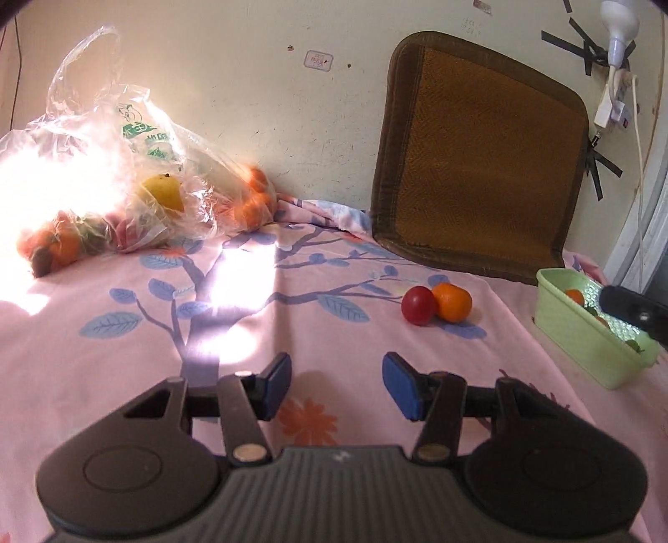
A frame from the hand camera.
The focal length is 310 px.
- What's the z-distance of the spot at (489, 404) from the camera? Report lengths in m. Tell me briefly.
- The spot at (489, 404) sits about 0.09 m away.
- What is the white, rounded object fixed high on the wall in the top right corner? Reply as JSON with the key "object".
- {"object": "light bulb"}
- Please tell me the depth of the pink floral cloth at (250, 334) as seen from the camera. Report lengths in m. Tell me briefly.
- It's roughly 0.18 m from the lens.
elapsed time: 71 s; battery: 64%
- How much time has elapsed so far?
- 71 seconds
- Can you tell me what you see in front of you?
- I see a pink, leaf-patterned cloth with a red round fruit and an orange one on it, clear plastic bags of fruit on the left, a brown woven pad leaning on the wall, and a light green basket on the right, with my two gripper fingers in front.
